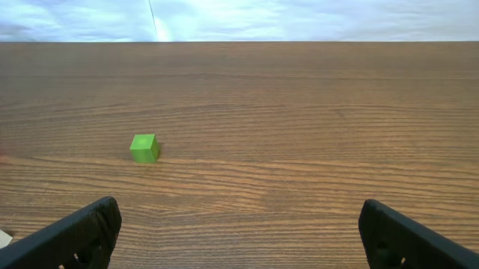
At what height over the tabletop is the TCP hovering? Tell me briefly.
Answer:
The tips are 15.0 cm up.
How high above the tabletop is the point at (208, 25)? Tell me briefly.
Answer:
Its height is 3.8 cm.
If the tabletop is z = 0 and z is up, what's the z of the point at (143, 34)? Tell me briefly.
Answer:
Its height is 1.6 cm.
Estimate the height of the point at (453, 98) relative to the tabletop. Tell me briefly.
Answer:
It's 0.0 cm up.
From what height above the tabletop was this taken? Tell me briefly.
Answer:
It's 24.0 cm up.
